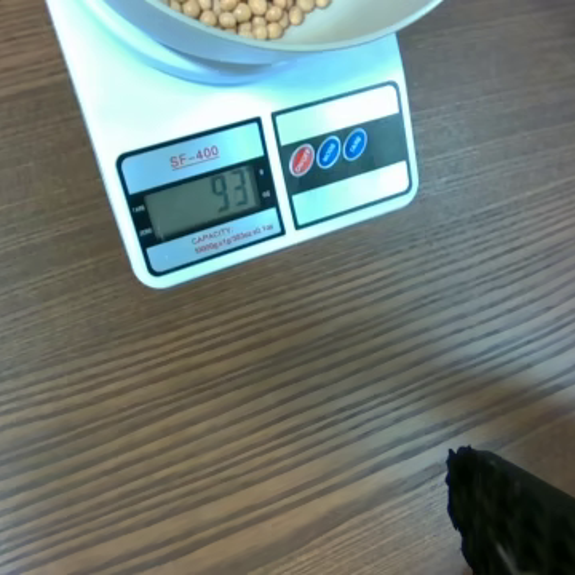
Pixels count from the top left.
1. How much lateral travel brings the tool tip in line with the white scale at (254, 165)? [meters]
0.015m to the right.
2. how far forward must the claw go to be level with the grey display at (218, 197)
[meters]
0.158m.
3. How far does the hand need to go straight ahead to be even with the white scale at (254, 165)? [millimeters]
166mm.
